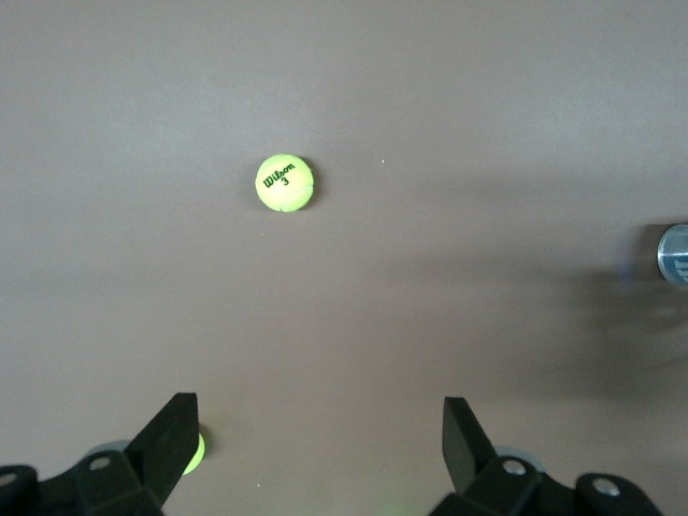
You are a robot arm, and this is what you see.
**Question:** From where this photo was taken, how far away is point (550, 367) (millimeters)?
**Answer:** It's 586 millimeters away.

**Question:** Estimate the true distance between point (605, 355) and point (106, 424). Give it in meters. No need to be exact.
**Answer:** ~0.74 meters

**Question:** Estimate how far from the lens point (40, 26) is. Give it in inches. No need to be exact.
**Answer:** Looks like 20 inches.

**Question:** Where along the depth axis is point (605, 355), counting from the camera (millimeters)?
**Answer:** The depth is 579 millimeters.

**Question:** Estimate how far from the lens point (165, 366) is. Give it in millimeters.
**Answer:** 605 millimeters.

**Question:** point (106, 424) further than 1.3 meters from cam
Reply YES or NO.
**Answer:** NO

